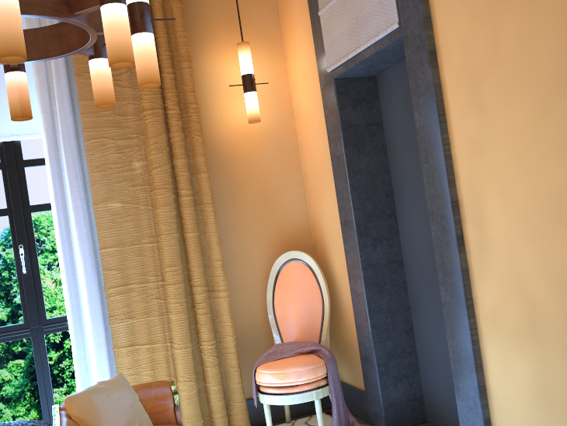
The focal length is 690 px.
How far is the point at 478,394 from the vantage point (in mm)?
3123

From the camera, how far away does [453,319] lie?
323 cm

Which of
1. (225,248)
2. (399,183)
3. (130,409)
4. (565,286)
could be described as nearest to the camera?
(565,286)

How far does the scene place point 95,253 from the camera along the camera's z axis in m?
4.36

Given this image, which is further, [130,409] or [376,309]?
[376,309]

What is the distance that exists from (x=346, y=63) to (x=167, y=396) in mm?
2083

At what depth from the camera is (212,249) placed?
4478 mm

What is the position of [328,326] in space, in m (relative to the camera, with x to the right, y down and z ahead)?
(0.29, 0.74, 4.52)

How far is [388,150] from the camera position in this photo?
421 cm

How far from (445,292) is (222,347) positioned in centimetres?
176

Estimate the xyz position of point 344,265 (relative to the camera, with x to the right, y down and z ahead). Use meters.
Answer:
(0.40, 0.34, 4.45)

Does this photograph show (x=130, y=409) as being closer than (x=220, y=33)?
Yes

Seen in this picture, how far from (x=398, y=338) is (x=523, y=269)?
5.05ft

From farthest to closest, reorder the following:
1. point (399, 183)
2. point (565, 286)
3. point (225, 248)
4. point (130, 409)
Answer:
point (225, 248) > point (399, 183) > point (130, 409) > point (565, 286)

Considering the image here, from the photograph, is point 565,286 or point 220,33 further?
point 220,33

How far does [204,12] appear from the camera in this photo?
475cm

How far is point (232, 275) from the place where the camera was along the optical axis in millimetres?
4702

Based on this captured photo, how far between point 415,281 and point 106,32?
8.18 ft

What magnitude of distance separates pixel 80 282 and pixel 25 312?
528 millimetres

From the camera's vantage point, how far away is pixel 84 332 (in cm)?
430

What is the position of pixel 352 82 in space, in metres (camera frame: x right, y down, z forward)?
(0.42, -0.80, 4.18)

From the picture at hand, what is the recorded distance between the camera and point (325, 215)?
183 inches

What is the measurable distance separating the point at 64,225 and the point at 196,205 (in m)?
0.82
